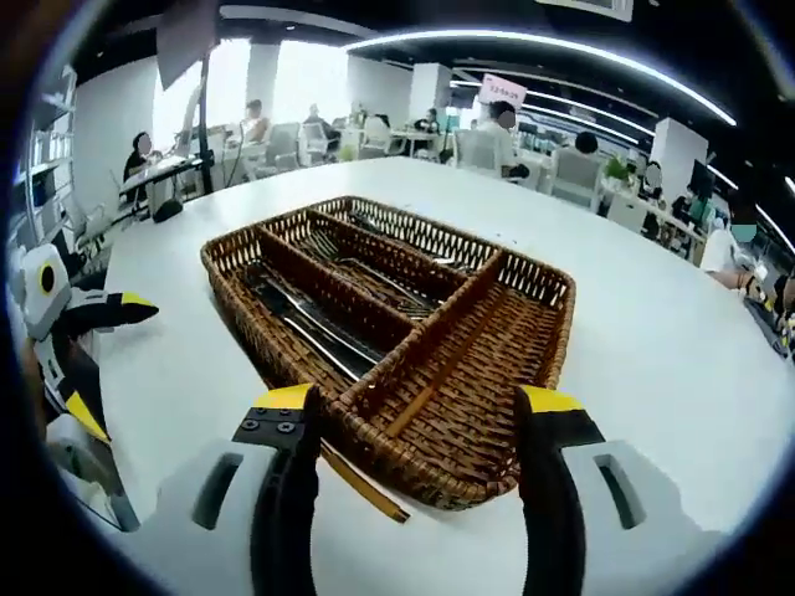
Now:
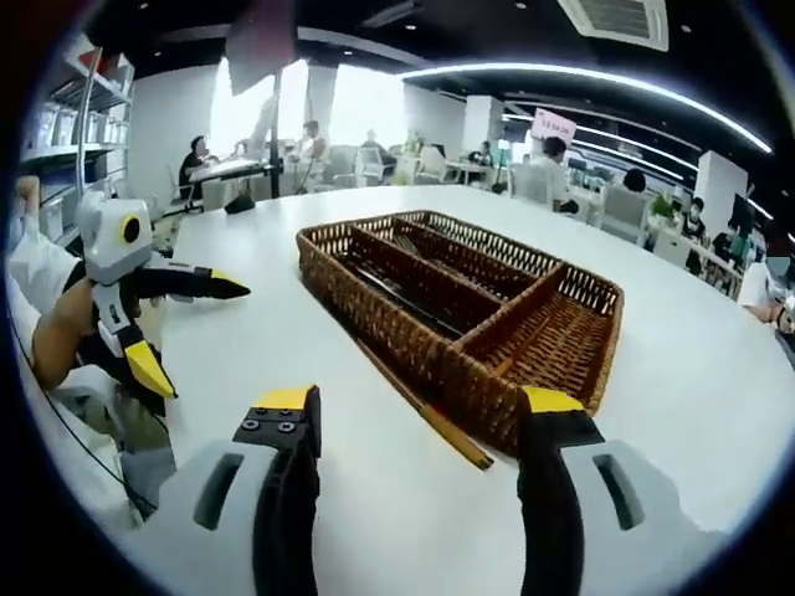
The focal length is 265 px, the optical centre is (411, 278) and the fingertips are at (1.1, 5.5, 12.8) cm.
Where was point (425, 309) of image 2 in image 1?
[335, 327]
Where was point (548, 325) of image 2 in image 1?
[483, 331]
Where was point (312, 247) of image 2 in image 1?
[212, 266]
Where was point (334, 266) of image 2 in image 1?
[228, 291]
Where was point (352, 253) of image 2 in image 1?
[262, 262]
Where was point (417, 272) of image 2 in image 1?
[323, 283]
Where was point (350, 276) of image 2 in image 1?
[241, 305]
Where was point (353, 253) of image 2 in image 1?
[262, 262]
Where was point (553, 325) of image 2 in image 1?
[489, 330]
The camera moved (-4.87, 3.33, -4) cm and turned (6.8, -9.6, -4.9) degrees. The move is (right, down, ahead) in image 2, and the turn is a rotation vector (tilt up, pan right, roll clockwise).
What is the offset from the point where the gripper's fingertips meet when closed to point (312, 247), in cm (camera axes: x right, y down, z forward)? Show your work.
Same point in image 1: (212, 266)
Lens distortion: too large to triangulate
Estimated depth ≈ 26.9 cm
Right of the camera ≈ -10.7 cm
Down from the camera ≈ -3.3 cm
Offset = (right, down, depth) − fingertips = (-10.7, -3.3, 26.9) − (1.1, 5.5, 12.8) = (-11.8, -8.8, 14.1) cm
Would the fingertips close on that exact spot? no
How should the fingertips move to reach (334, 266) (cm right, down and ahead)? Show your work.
Same point in image 1: (228, 291)
Lens distortion: too large to triangulate
Estimated depth ≈ 23.9 cm
Right of the camera ≈ -7.2 cm
Down from the camera ≈ -1.1 cm
Offset = (right, down, depth) − fingertips = (-7.2, -1.1, 23.9) − (1.1, 5.5, 12.8) = (-8.3, -6.6, 11.1) cm
Would the fingertips close on that exact spot? no
